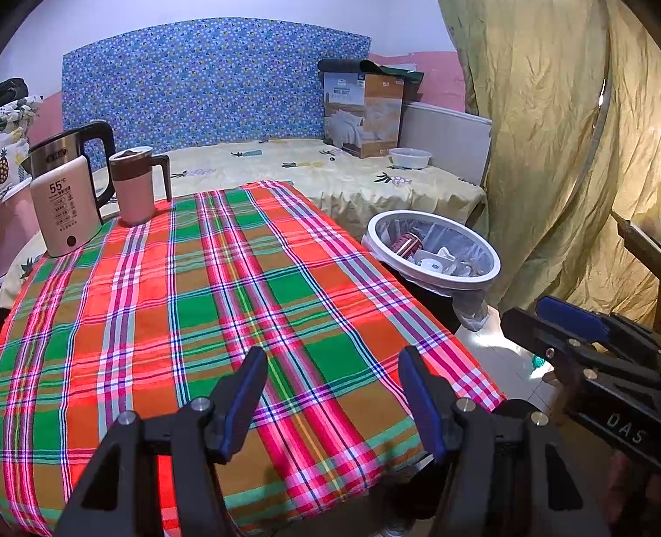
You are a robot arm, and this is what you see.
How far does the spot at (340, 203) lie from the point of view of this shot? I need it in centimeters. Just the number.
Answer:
79.9
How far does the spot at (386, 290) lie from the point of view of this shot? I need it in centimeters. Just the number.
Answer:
31.1
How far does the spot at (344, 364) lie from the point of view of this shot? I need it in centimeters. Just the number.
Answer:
21.8
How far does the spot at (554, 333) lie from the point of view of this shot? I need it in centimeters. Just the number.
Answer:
9.4
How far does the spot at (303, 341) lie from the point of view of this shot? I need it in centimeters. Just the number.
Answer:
23.3
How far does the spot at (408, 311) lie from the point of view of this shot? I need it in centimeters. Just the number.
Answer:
28.2
